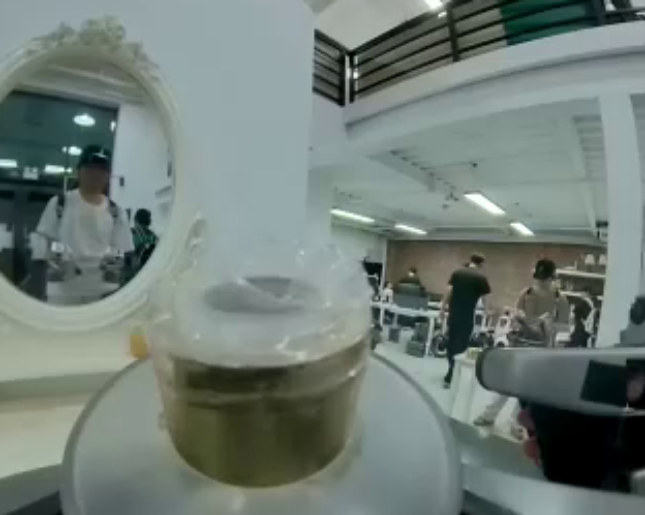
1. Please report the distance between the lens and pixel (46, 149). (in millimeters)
It's roughly 501 mm from the lens.
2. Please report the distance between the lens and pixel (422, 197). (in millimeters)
It's roughly 4732 mm from the lens.
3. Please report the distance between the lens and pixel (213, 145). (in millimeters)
It's roughly 779 mm from the lens.
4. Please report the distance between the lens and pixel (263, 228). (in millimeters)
It's roughly 912 mm from the lens.
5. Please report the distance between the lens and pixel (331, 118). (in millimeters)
It's roughly 3334 mm from the lens.
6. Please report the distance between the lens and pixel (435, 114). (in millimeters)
It's roughly 2767 mm from the lens.
